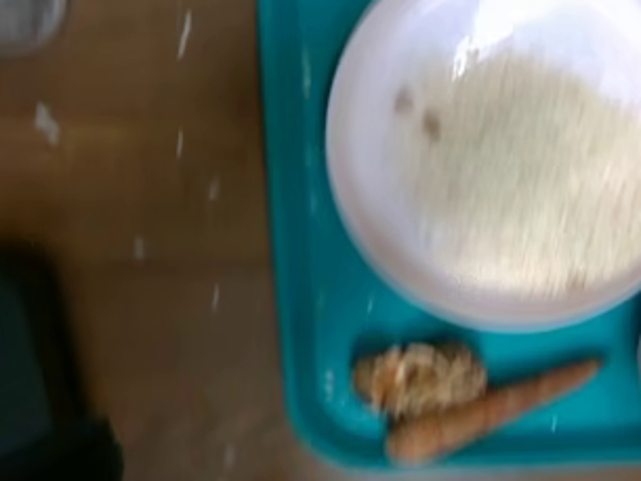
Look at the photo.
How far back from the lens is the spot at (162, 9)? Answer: Approximately 32.4 cm.
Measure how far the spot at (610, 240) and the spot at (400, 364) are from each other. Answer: Approximately 12.3 cm.
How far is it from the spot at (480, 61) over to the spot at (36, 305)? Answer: Straight line: 24.9 cm.
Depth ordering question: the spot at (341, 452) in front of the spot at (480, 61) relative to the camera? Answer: No.
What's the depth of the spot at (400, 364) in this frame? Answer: The camera is 34.9 cm from the spot at (400, 364).
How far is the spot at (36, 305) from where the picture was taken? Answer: The camera is 37.1 cm from the spot at (36, 305).
